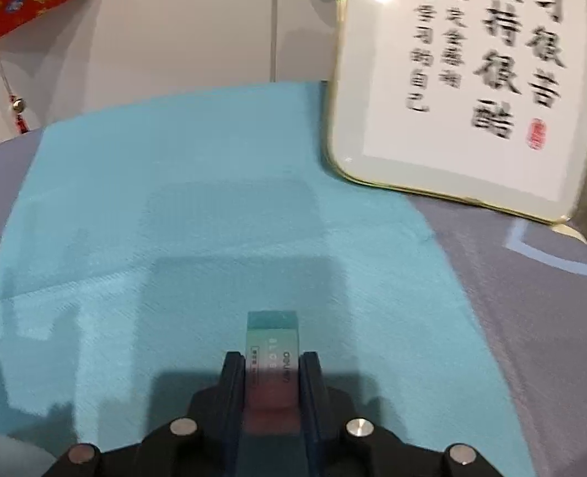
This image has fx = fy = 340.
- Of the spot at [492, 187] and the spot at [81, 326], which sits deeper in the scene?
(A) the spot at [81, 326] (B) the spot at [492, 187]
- B
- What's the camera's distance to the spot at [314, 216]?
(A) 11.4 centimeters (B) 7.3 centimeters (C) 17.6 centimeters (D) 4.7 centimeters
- C
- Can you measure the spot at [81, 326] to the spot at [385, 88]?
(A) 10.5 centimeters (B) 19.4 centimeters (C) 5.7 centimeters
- B
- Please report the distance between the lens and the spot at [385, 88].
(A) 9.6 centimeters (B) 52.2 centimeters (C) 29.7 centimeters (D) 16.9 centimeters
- D
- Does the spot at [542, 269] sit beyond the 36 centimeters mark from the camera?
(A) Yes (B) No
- B
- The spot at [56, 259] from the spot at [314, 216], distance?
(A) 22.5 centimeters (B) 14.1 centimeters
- B
